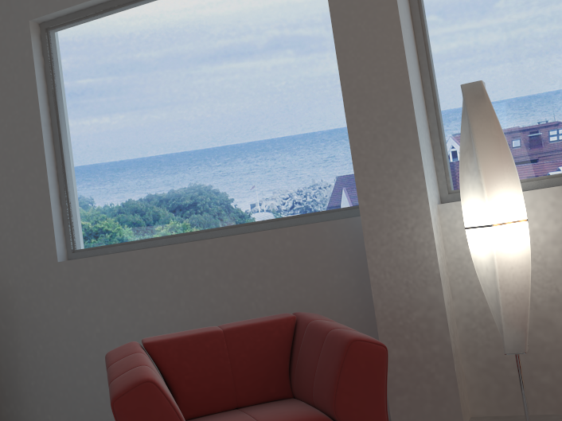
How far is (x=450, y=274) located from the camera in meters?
3.98

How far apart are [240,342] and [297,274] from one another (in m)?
0.93

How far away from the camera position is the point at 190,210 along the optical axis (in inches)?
191

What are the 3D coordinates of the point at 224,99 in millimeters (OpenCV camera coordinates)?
(-375, -747, 4716)

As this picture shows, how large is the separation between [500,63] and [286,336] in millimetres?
1944

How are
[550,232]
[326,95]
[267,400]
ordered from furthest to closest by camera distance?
[326,95], [550,232], [267,400]

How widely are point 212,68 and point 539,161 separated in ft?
7.21

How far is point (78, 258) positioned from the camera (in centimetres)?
523

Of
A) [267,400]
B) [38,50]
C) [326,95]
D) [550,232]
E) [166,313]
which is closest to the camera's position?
[267,400]

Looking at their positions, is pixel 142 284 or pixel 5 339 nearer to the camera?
pixel 142 284

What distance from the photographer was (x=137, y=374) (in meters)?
2.87

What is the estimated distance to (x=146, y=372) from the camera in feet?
9.45

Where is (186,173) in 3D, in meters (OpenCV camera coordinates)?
(-0.65, -0.26, 4.86)

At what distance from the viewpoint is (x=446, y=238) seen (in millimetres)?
3986

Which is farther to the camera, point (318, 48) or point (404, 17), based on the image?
point (318, 48)

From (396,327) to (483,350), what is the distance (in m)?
0.50

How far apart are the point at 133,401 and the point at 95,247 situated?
8.54 feet

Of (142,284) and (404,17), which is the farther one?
(142,284)

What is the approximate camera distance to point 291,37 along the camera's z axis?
450 centimetres

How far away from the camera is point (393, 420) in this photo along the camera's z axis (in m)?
3.94

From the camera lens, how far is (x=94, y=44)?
5.16 m

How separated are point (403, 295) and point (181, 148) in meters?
1.90

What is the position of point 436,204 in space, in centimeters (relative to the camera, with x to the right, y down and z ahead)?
(88, -3, 398)
